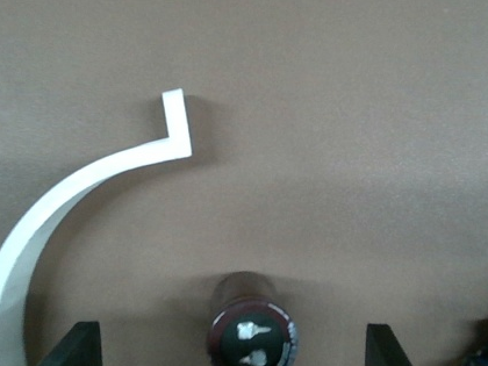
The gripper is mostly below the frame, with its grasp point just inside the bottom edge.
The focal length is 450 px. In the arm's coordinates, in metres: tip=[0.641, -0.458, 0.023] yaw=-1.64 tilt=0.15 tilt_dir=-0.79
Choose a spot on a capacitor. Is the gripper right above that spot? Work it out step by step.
Capacitor: at (252, 344)
Spot straight below the gripper: (233, 349)
Error right in the image ≈ 0.006 m
Error up in the image ≈ 0.007 m
Image right, in the arm's axes = (cos(yaw), sin(yaw)) = (cos(-1.64), sin(-1.64)) = (-0.069, -0.998)
Image up, in the arm's axes = (-sin(yaw), cos(yaw)) = (0.998, -0.069)
Move = error right × image right + error up × image up = 0.006 × (-0.069, -0.998) + 0.007 × (0.998, -0.069) = (0.007, -0.006) m
New position = tip + move = (0.641, -0.458) + (0.007, -0.006) = (0.648, -0.464) m
Length of the move = √(0.007² + (-0.006)²) = 0.009 m
Lined up (within 0.02 m)? 0.009 < 0.02, so yes
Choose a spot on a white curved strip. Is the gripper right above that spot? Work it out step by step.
White curved strip: at (38, 232)
Spot straight below the gripper: (233, 349)
Error right in the image ≈ -0.069 m
Error up in the image ≈ 0.044 m
Image right, in the arm's axes = (cos(yaw), sin(yaw)) = (cos(-1.64), sin(-1.64)) = (-0.069, -0.998)
Image up, in the arm's axes = (-sin(yaw), cos(yaw)) = (0.998, -0.069)
Move = error right × image right + error up × image up = -0.069 × (-0.069, -0.998) + 0.044 × (0.998, -0.069) = (0.049, 0.066) m
New position = tip + move = (0.641, -0.458) + (0.049, 0.066) = (0.690, -0.392) m
Length of the move = √(0.049² + 0.066²) = 0.082 m
Lined up (within 0.02 m)? 0.082 ≥ 0.02, so no
